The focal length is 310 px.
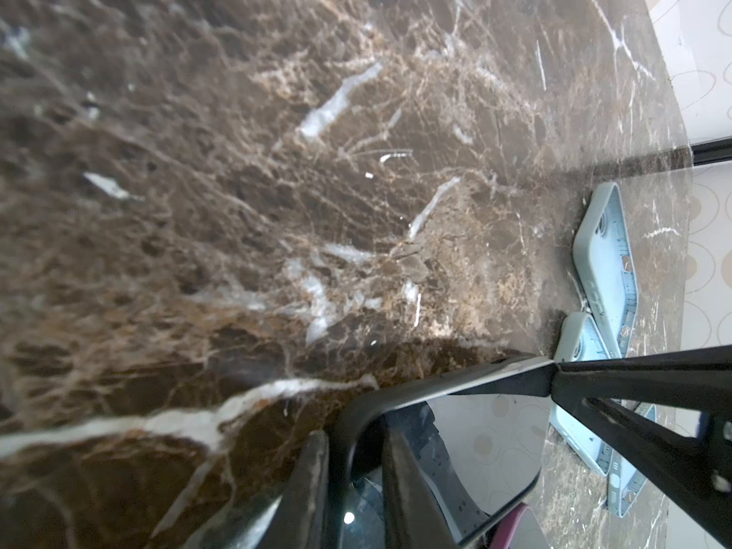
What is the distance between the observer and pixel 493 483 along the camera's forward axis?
0.15 m

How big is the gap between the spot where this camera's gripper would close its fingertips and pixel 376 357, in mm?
30

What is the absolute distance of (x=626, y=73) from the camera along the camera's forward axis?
0.990ft

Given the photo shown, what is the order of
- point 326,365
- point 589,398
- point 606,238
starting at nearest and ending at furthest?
point 326,365, point 589,398, point 606,238

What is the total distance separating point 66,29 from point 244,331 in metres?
0.07

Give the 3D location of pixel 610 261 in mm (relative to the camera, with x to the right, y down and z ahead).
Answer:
(214, -11, 279)

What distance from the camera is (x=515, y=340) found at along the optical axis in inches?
7.11

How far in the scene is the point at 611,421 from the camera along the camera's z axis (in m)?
0.16

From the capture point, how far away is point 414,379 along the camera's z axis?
0.417 ft

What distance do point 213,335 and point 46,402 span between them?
0.105ft

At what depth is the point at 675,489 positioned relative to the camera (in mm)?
139

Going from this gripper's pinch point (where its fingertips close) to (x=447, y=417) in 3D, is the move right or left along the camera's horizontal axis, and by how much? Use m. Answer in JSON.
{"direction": "right", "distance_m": 0.036}

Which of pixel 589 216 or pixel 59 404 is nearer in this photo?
pixel 59 404

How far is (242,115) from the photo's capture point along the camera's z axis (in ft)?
0.26

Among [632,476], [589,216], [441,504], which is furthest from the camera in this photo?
[632,476]

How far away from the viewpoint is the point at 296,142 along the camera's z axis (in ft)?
0.29

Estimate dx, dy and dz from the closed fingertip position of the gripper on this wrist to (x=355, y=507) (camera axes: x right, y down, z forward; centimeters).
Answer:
(0.1, 1.8, 0.3)

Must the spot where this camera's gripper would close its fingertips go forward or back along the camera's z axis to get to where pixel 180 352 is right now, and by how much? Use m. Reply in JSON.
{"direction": "back", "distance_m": 0.021}

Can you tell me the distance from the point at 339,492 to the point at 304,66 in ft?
0.39

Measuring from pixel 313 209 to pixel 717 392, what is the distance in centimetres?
16.8

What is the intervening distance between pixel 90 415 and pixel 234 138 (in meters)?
0.07

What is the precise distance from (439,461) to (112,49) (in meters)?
0.15

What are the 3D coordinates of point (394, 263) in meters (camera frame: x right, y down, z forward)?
(0.010, -0.004, 0.117)

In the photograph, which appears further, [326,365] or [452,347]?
[452,347]

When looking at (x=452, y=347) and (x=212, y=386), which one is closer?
(x=212, y=386)

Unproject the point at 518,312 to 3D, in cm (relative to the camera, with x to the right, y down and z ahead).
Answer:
(8.7, 2.1, 18.1)

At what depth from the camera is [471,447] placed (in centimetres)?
13.5
